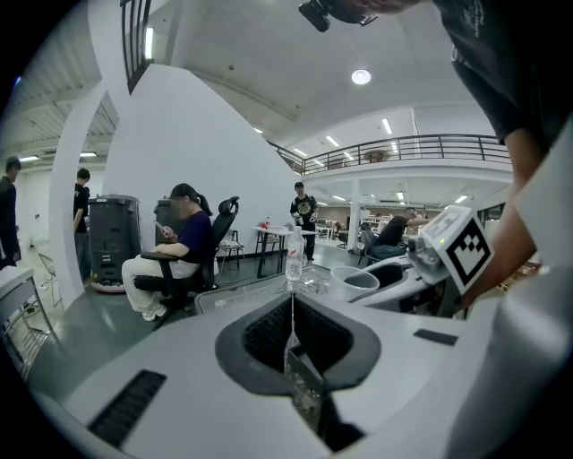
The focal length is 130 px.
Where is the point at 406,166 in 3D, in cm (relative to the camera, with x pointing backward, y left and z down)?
(-274.5, -314.5, -166.8)

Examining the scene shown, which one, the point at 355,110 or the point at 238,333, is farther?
the point at 355,110

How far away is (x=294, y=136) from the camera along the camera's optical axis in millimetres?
5979

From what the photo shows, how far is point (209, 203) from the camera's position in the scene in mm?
2093

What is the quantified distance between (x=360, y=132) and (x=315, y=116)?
227.8 centimetres

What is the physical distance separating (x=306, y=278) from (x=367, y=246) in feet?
5.725

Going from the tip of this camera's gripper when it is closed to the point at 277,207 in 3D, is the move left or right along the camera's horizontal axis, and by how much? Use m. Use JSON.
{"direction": "left", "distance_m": 0.257}

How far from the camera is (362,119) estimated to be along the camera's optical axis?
432.6 centimetres

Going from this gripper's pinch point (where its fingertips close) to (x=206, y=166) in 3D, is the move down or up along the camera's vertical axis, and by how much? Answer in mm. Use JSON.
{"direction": "up", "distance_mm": 1103}

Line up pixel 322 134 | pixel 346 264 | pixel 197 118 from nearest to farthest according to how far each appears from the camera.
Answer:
pixel 197 118
pixel 346 264
pixel 322 134

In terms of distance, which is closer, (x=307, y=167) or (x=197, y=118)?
(x=197, y=118)

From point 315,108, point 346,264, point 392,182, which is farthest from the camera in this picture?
point 315,108

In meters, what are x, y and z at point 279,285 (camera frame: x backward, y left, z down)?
(-0.516, 0.034, 0.228)

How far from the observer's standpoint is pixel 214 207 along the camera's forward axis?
215.6 cm

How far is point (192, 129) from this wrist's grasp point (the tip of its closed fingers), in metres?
2.779

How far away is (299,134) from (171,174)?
19.794 feet

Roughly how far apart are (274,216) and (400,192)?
4.807m

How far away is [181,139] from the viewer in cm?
156.9

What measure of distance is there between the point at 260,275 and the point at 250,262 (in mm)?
611

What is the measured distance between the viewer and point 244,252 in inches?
105.15

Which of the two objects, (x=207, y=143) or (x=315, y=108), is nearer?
(x=207, y=143)

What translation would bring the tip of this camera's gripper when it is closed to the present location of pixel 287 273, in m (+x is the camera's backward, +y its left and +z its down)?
(-0.451, 0.010, 0.141)

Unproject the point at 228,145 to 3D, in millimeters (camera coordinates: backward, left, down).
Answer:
(-2156, 1103, -1537)

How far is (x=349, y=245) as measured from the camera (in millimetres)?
4089

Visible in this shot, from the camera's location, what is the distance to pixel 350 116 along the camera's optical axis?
3909 millimetres

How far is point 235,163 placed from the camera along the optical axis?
7.575 feet

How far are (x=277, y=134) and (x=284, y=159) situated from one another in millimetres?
2990
